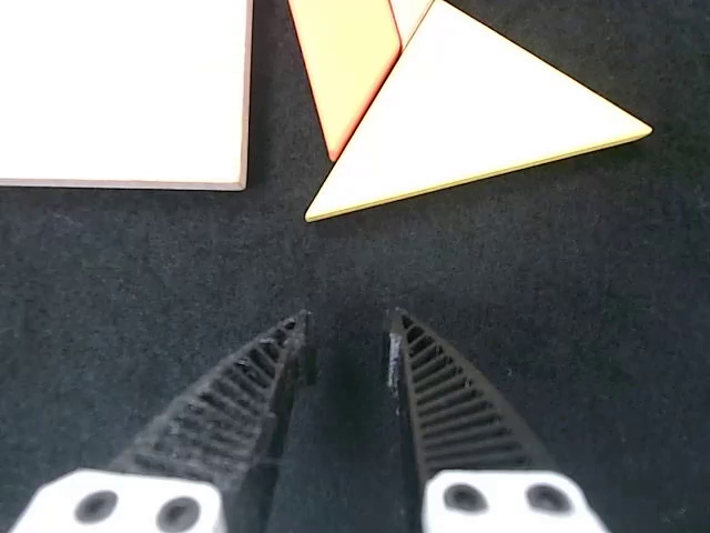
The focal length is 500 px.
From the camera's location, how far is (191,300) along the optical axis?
139 millimetres

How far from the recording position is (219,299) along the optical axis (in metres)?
0.139

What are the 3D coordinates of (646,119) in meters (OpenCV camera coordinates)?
(0.086, -0.041, 0.147)

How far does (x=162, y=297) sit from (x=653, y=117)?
14.9 cm

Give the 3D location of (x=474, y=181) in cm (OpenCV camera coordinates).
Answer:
(3.6, -2.2, 14.3)

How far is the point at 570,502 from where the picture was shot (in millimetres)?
73

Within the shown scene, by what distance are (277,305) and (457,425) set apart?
2.54 inches

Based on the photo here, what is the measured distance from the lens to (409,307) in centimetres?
14.0

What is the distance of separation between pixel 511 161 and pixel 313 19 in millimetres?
68

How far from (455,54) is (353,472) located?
0.386ft

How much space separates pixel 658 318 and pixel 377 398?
0.082 metres

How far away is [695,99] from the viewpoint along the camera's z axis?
14.8cm

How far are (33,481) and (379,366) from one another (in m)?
0.097

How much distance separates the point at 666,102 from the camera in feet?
0.483

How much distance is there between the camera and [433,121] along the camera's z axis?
5.44 inches

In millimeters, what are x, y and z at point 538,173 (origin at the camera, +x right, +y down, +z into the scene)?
(54, -24, 144)

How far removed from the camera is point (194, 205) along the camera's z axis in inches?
5.52

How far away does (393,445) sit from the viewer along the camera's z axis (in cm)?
13.8
